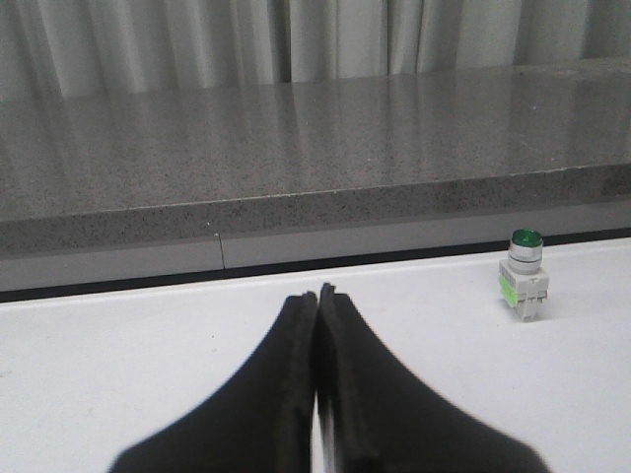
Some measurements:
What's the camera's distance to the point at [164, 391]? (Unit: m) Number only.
0.397
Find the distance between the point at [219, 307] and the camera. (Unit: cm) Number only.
49.6
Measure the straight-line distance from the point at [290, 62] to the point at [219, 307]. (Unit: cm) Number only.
73.0
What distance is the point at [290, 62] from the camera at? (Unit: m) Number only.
1.080
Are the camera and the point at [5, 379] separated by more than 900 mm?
No
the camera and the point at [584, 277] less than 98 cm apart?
Yes
